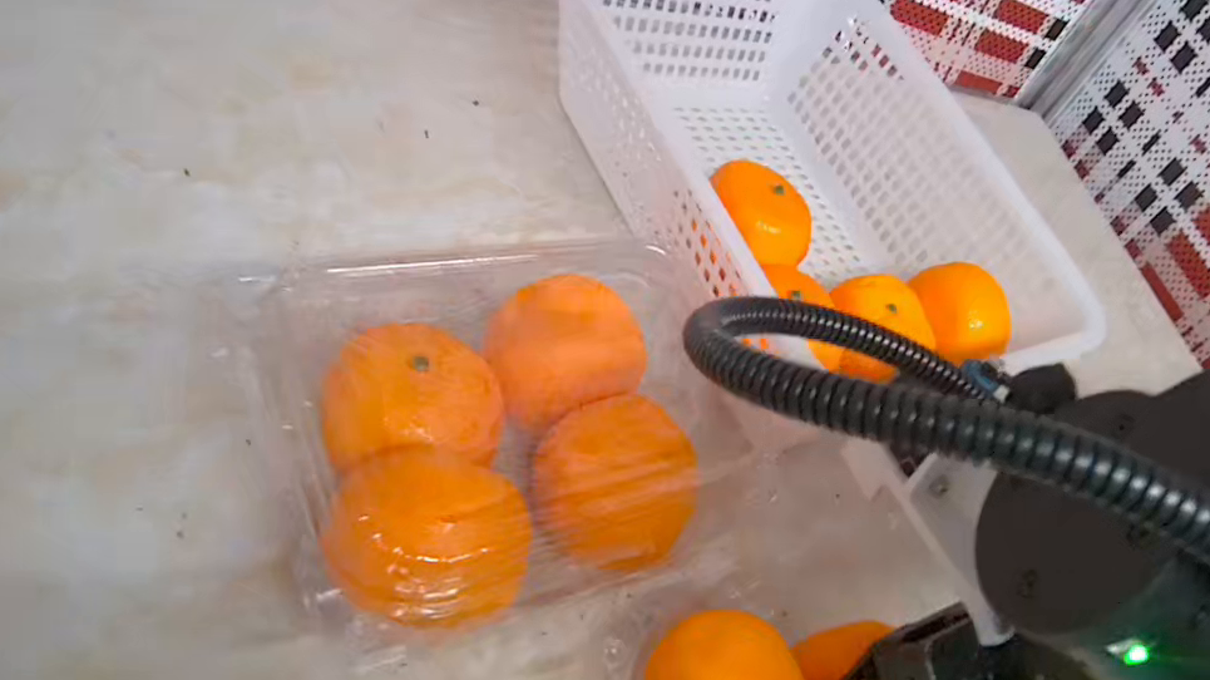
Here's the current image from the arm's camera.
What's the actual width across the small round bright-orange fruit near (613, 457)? 0.071 m
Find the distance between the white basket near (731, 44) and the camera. 0.624 m
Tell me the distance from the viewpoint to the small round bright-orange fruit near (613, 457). 0.364 m
